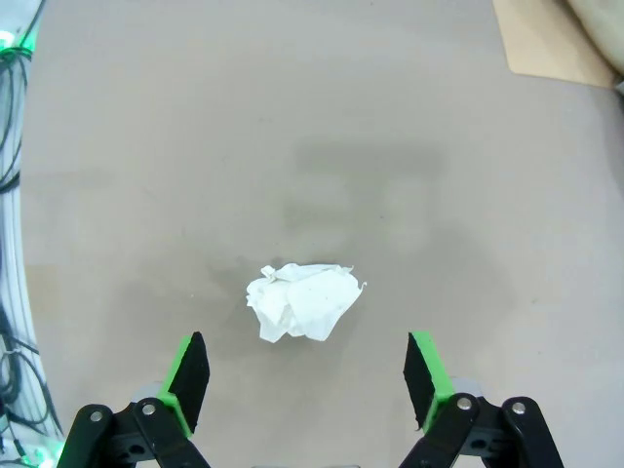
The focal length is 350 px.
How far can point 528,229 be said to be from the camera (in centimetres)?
18.4

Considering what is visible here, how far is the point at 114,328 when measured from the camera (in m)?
0.213

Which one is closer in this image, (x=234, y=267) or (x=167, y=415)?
(x=167, y=415)

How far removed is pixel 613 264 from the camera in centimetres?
17.9

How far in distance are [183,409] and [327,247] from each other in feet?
0.388

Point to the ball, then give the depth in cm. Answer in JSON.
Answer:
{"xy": [301, 301], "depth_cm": 16.8}

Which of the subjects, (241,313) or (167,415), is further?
(241,313)

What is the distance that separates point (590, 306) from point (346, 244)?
17.4cm

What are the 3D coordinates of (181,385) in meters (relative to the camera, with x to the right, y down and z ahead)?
(-0.042, 0.047, 0.103)

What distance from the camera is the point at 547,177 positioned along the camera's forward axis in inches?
7.07

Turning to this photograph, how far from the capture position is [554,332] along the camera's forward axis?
0.614 ft

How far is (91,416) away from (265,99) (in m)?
0.176

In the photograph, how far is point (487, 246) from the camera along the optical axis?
187mm

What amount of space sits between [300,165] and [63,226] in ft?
0.575

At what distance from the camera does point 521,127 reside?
17.8cm

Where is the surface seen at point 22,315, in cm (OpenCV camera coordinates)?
(-42.0, 10.7, 38.3)

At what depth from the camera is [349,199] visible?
192 millimetres

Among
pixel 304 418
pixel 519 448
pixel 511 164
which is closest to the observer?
pixel 519 448
